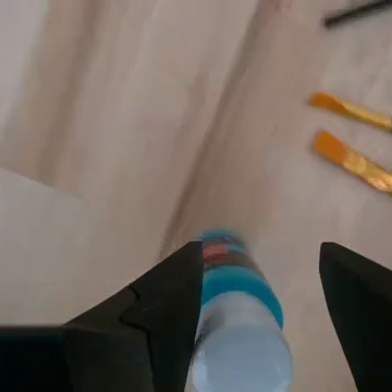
finger alignment to the upright teal paint bottle seen at x=234, y=316 - Left 0.009m; down 0.003m.
